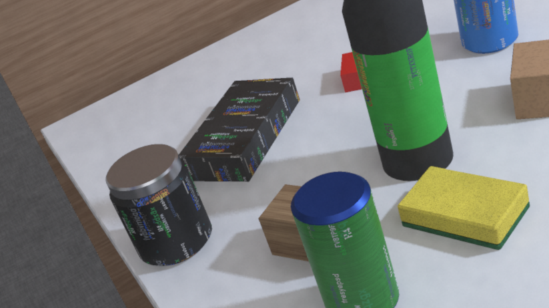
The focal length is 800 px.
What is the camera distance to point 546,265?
675mm

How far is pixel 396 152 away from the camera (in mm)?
808

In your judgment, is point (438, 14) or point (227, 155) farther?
point (438, 14)

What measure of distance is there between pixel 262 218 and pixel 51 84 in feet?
1.879

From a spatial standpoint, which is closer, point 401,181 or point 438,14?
point 401,181

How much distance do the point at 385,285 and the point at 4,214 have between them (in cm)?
219.6

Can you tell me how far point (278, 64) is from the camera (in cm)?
113.2

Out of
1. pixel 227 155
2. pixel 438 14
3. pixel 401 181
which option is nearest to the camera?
pixel 401 181

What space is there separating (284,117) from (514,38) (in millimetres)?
298

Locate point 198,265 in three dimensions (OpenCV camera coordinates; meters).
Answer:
(-0.076, 0.113, 0.809)

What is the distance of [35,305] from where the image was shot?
85.53 inches

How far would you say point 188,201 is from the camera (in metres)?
0.798

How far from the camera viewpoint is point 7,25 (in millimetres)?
1139

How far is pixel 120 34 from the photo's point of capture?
122.3 centimetres

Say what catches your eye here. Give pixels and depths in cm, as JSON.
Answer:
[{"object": "jar", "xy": [158, 205], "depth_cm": 77.6}, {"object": "sponge", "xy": [465, 207], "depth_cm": 72.4}, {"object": "box", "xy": [240, 130], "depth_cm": 93.7}, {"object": "can", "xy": [346, 245], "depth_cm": 62.5}]

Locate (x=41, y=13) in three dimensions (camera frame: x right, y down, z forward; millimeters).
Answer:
(-337, -203, 1155)

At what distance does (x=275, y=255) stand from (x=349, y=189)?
17.7cm

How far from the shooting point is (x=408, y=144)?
0.796 m
